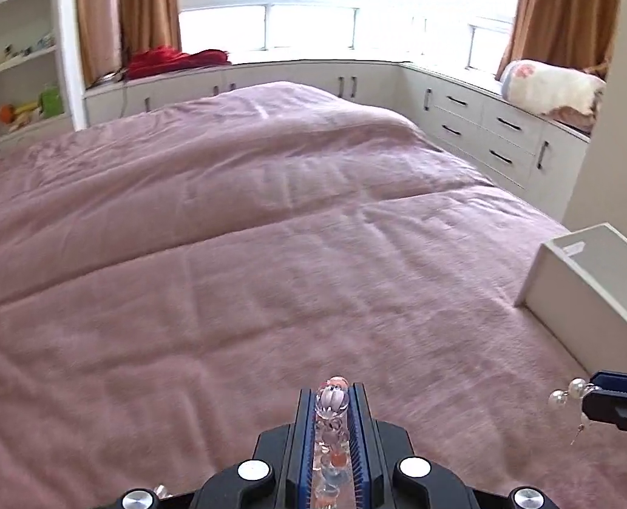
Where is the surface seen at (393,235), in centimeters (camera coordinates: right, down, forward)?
(11.5, -2.9, 53.6)

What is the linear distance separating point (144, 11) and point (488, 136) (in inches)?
74.80

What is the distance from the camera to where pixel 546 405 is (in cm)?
29.5

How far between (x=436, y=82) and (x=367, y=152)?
140.4 centimetres

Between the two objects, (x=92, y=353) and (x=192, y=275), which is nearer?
(x=92, y=353)

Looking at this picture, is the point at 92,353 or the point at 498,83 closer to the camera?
the point at 92,353

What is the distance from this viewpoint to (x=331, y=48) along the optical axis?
237.8cm

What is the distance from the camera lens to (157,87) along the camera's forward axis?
1577mm

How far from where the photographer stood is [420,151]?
0.808 meters

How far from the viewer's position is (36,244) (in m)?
0.505

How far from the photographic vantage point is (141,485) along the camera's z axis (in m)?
0.243

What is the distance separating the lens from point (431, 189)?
66.8 cm

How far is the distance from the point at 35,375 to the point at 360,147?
703 millimetres

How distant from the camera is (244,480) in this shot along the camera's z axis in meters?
0.070

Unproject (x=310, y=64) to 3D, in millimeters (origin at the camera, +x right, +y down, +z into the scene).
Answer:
(-23, -1045, 1848)

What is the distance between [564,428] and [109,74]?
7.140ft

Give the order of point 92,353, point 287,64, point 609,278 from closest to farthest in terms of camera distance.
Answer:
point 92,353 → point 609,278 → point 287,64

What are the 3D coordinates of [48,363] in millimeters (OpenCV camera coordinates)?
(-314, 115, 344)

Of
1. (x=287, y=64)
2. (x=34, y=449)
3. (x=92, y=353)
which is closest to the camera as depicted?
(x=34, y=449)

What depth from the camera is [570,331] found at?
351 mm

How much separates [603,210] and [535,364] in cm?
85.6

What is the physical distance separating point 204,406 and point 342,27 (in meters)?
2.791

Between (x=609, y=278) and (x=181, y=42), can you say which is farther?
(x=181, y=42)
